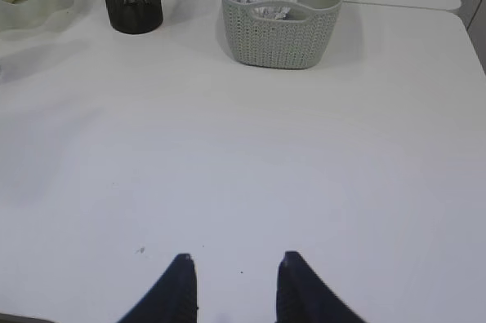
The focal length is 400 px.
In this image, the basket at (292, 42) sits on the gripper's right.
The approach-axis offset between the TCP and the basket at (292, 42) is 0.427 metres.
